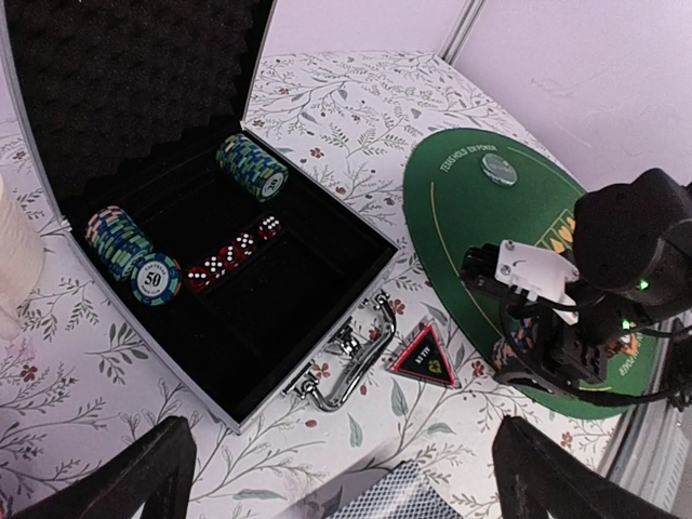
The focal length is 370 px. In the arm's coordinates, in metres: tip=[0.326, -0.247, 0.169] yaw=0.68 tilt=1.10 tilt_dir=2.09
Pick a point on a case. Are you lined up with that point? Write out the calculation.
Case: at (131, 89)
Spot straight below the gripper: (271, 467)
Error right in the picture ≈ -0.144 m
Error up in the picture ≈ 0.208 m
Picture right, in the arm's axes = (cos(yaw), sin(yaw)) = (cos(0.68), sin(0.68)) = (0.778, 0.629)
Picture up, in the arm's axes = (-sin(yaw), cos(yaw)) = (-0.629, 0.778)
Move = error right · picture right + error up · picture up = -0.144 · (0.778, 0.629) + 0.208 · (-0.629, 0.778) = (-0.243, 0.071) m
Target = tip + move = (0.326, -0.247) + (-0.243, 0.071) = (0.083, -0.176) m
Distance to move = √((-0.243)² + 0.071²) = 0.253 m
Lined up (within 0.02 m)? 0.253 ≥ 0.02, so no
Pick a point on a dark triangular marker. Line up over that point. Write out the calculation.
Dark triangular marker: at (424, 361)
Spot straight below the gripper: (271, 467)
Error right in the picture ≈ 0.119 m
Error up in the picture ≈ 0.089 m
Picture right, in the arm's axes = (cos(yaw), sin(yaw)) = (cos(0.68), sin(0.68)) = (0.778, 0.629)
Picture up, in the arm's axes = (-sin(yaw), cos(yaw)) = (-0.629, 0.778)
Move = error right · picture right + error up · picture up = 0.119 · (0.778, 0.629) + 0.089 · (-0.629, 0.778) = (0.037, 0.144) m
Target = tip + move = (0.326, -0.247) + (0.037, 0.144) = (0.363, -0.103) m
Distance to move = √(0.037² + 0.144²) = 0.149 m
Already lined up (within 0.02 m)? 0.149 ≥ 0.02, so no
